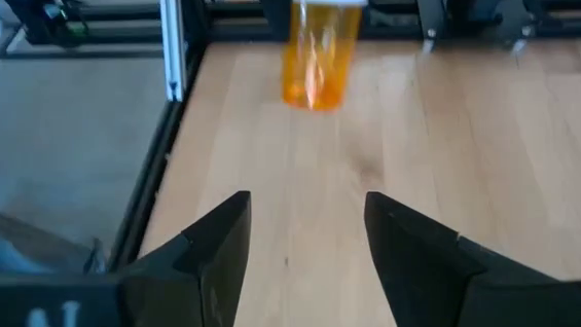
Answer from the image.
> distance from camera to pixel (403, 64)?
Approximately 16 inches
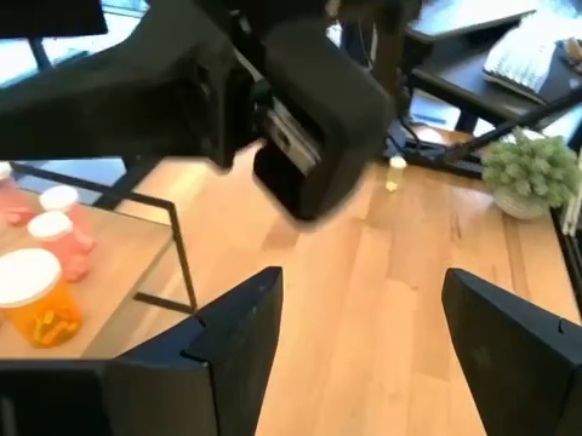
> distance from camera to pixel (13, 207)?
Approximately 16 inches
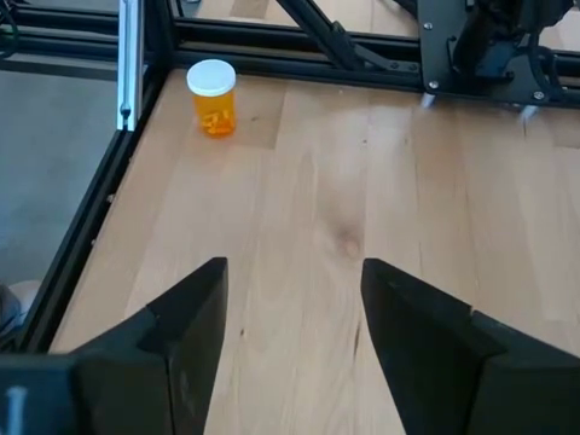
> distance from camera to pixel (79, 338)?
Approximately 11 inches
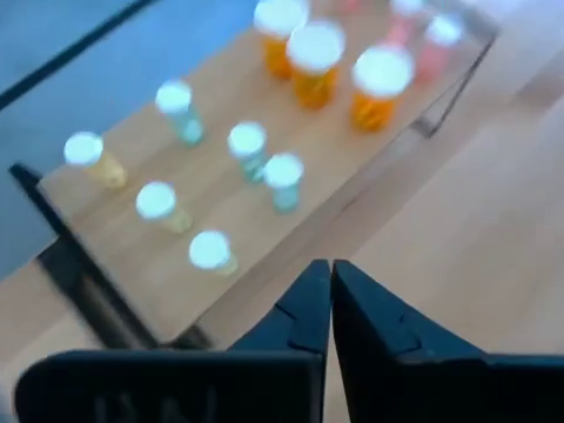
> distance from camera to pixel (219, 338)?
Approximately 17 inches
